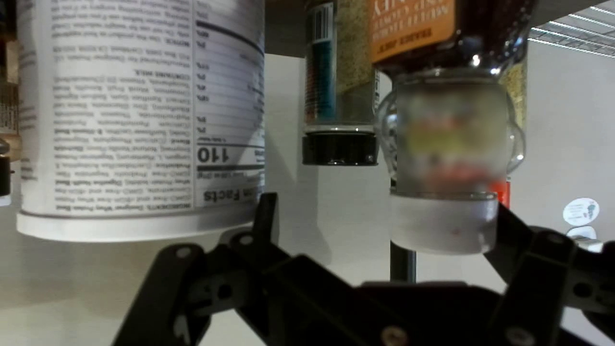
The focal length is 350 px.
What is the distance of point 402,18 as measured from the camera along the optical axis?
0.148m

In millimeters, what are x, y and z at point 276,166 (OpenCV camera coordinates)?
(-45, -10, 491)

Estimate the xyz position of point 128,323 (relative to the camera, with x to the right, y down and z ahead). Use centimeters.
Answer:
(-4.2, 3.5, 8.1)

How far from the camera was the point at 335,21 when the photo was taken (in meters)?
0.226

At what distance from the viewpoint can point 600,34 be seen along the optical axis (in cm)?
61.5

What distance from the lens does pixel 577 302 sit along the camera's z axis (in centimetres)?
11.6

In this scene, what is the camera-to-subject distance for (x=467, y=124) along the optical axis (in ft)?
0.451

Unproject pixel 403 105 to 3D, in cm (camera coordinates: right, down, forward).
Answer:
(4.1, -3.0, 15.3)

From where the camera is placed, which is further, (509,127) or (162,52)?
(509,127)

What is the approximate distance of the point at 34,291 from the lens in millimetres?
397

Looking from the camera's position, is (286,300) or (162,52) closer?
(286,300)

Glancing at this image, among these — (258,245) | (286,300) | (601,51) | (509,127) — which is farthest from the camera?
(601,51)

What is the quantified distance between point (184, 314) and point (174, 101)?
7.0 centimetres

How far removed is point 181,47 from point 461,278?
0.677 m

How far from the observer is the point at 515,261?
12.8 centimetres

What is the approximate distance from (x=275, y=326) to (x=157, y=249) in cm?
39.0

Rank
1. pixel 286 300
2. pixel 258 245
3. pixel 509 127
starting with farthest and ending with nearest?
1. pixel 509 127
2. pixel 258 245
3. pixel 286 300

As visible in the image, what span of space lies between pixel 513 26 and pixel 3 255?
50.1cm

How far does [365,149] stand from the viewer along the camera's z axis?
0.237 meters

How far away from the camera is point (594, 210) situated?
2.578 ft

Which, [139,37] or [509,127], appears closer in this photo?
[139,37]

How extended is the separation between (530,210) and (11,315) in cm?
84.0

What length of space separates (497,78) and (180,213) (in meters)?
0.136
